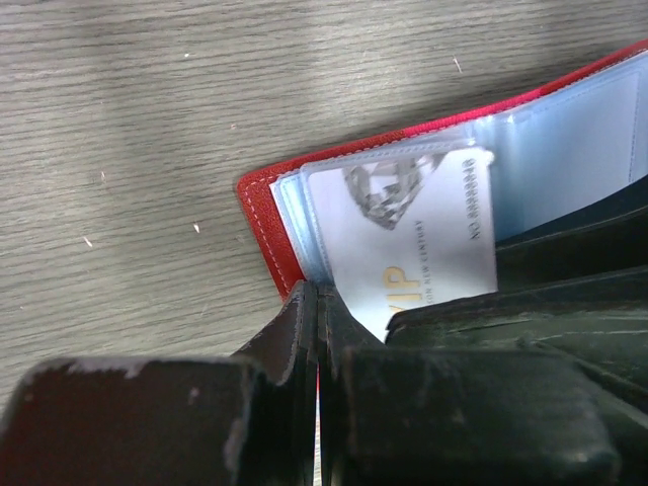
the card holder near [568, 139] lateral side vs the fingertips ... Right
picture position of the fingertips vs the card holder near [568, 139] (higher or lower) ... Lower
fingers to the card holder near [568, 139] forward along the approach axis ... 0.041m
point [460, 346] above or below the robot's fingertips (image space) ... Below
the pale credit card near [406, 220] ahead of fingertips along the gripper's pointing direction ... 0.006m
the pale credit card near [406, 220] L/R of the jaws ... Right
